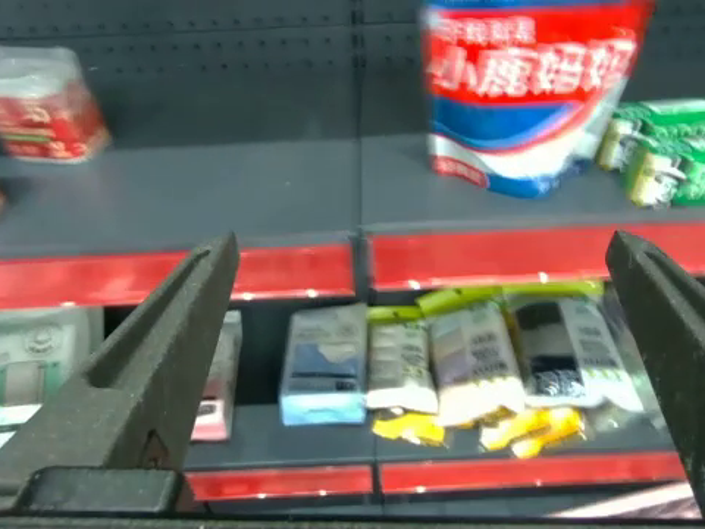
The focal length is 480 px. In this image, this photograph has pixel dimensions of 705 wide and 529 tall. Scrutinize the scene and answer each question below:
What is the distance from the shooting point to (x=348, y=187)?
0.414 meters

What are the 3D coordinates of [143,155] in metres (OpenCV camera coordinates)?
(-0.194, -0.103, 0.477)

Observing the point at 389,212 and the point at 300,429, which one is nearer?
the point at 389,212

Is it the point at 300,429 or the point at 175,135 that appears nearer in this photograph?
the point at 175,135

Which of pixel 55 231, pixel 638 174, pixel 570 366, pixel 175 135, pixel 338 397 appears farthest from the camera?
pixel 338 397

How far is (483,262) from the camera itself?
1.179ft

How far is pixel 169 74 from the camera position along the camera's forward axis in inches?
23.22

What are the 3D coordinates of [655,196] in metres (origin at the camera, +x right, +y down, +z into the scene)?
(0.228, -0.051, 0.356)

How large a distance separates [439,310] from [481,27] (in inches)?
21.18

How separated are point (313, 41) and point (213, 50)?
11.4cm

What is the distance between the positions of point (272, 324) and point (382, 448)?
274 millimetres

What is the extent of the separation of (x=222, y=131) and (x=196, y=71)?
5.37 inches

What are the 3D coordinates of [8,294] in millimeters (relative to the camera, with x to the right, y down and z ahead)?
(-259, 23, 393)

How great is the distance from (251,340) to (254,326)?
2.3 cm

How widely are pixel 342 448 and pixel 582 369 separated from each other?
13.27 inches

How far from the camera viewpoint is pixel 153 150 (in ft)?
1.577

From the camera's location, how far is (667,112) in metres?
0.380

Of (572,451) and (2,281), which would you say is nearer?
(2,281)

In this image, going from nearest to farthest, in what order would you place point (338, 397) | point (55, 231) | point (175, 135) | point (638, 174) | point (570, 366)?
point (638, 174) → point (55, 231) → point (175, 135) → point (570, 366) → point (338, 397)

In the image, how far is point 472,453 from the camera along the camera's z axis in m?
0.661

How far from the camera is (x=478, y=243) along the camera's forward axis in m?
0.356

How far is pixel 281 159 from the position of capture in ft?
1.493

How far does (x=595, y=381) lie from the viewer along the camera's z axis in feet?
2.006
